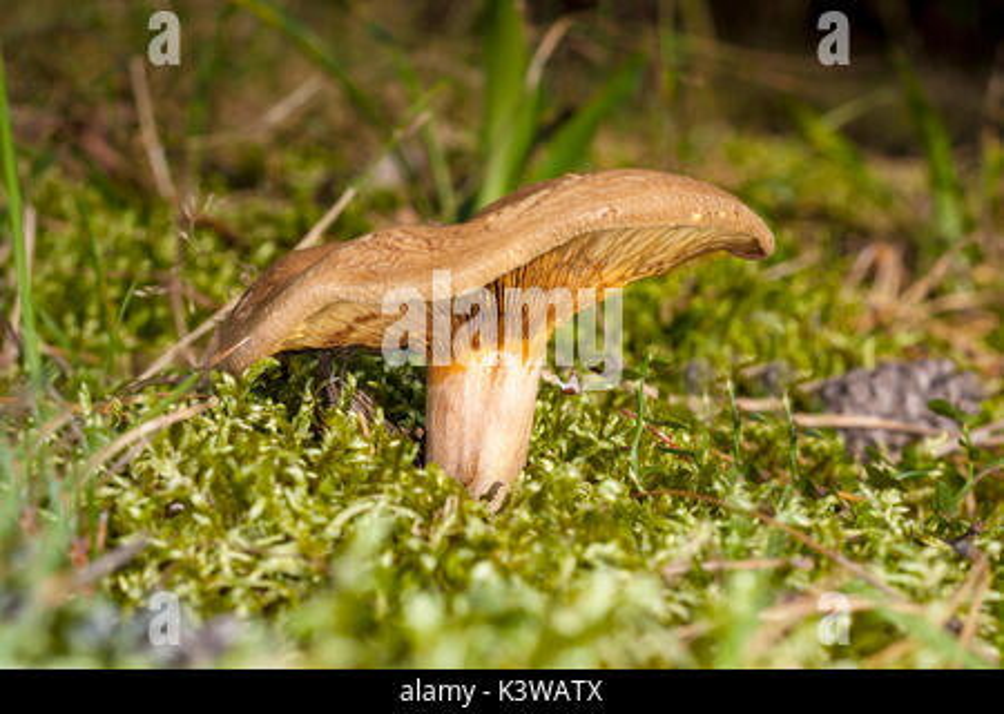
what is distance of the mushroom stem to the camera
Answer: 17.9cm
How far apart, point to point, are the mushroom stem seen at (483,418) and the spot at pixel (866,429)?
Answer: 9.9cm
Looking at this photo, what's the depth of the spot at pixel (797,384)?
Answer: 24.8cm
Tell me the distance from the viewpoint to the spot at pixel (556,487).
Answer: 17.1cm
Is the separation between the spot at pixel (866,429) and the camera under 60cm? True or false?
Answer: true
distance camera the spot at pixel (793,541)
Answer: 16.7cm
need distance the spot at pixel (793,541) to the spot at pixel (797,384)
Answer: 8.6cm
